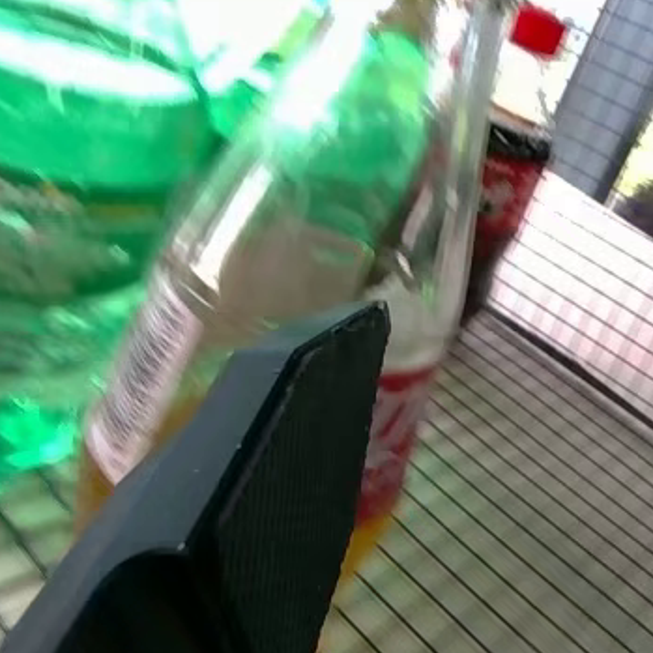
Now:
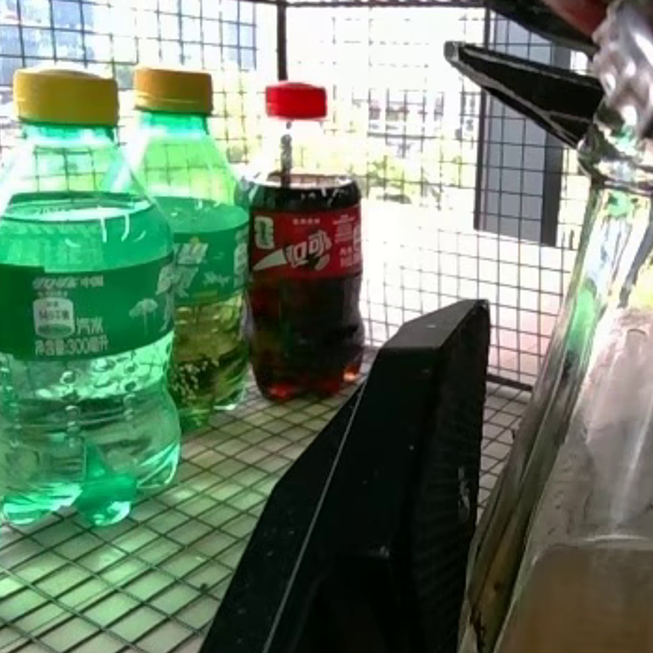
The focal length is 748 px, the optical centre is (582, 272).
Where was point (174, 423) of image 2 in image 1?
hidden
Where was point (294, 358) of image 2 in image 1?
hidden
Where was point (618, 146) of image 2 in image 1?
moved
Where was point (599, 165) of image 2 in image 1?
moved
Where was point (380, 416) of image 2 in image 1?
on the gripper
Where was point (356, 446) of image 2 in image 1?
on the gripper
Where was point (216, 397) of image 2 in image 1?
hidden
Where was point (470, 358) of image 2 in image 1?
on the gripper
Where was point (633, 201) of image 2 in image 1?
moved
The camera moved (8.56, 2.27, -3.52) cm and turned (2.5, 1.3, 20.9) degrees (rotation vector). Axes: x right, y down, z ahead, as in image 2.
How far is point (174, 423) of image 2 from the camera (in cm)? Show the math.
In image 1: hidden, so can't triangulate
Depth by eye: about 28.4 cm
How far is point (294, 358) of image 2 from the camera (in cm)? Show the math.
In image 1: hidden, so can't triangulate
Depth by eye: about 36.6 cm
